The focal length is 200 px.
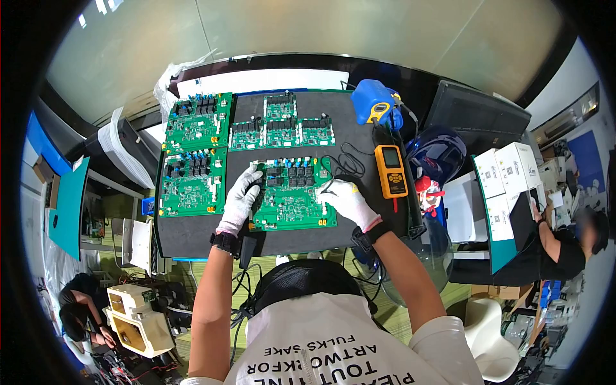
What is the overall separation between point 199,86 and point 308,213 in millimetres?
814

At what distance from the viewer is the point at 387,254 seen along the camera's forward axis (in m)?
0.349

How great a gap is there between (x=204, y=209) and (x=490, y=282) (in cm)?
152.3

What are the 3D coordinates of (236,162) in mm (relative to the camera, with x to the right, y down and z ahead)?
(-217, -83, 460)

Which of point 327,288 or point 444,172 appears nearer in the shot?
point 327,288

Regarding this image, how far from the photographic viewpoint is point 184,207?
1.322 feet

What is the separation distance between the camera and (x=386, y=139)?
0.535 meters

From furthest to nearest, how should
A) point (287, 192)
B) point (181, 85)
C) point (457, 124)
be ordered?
point (457, 124) > point (181, 85) > point (287, 192)

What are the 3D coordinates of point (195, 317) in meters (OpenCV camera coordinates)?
(-0.207, 0.198, 0.225)

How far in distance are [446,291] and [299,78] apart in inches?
73.96

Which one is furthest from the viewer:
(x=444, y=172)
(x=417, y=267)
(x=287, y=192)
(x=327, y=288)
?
(x=444, y=172)

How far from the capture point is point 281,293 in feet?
1.182

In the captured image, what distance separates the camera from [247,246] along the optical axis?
371 millimetres

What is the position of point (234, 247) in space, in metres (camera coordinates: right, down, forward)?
(-0.173, 0.103, 0.350)

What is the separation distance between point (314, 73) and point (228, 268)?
2.823ft

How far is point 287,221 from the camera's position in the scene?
17.37 inches

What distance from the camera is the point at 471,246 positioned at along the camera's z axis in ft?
4.162

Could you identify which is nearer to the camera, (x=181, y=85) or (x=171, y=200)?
(x=171, y=200)

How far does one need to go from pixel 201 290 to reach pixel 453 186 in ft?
4.401

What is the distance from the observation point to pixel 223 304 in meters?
0.268

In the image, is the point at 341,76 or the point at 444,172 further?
the point at 444,172

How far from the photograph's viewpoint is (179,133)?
0.417 m

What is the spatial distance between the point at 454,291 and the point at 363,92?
1762 mm
